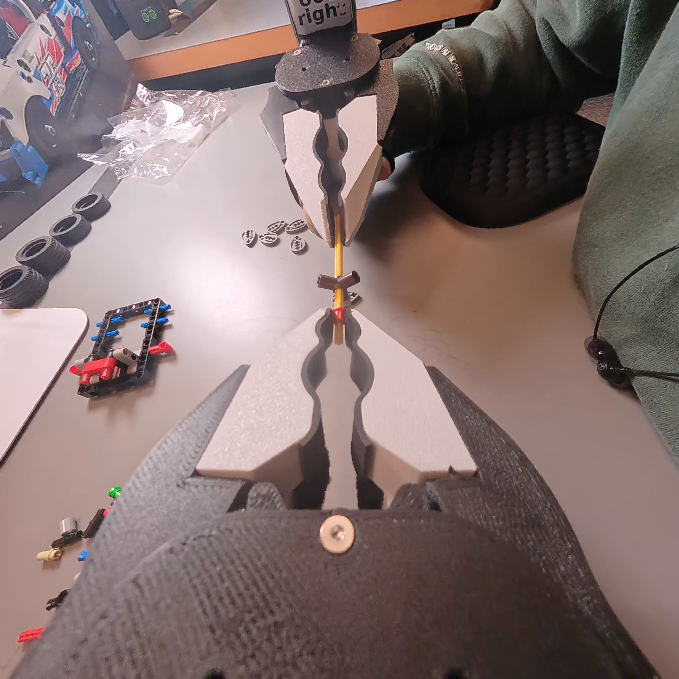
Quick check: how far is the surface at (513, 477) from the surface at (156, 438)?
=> ~23.0 cm
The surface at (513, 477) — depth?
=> ~6.3 cm
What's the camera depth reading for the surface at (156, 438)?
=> ~20.9 cm
